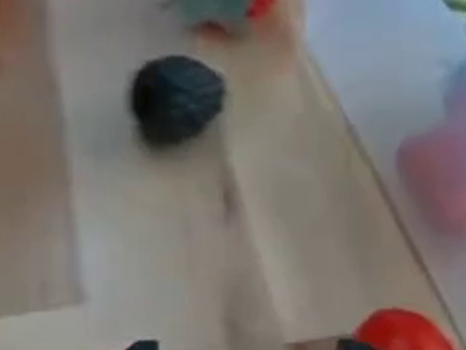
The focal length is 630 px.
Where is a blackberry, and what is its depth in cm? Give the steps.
Position in the image: (177, 84)
Opposite edges: (135, 112), (223, 81)
Apparent size = sqrt((223 - 135)^2 + (112 - 81)^2) = 93 px
True size: about 2.6 cm
Distance from the camera = focal length * true size / apparent size = 630 * 2.6 / 93 = 17.6 cm
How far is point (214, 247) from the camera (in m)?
0.163
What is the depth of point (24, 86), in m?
0.189
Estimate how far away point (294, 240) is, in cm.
16.6
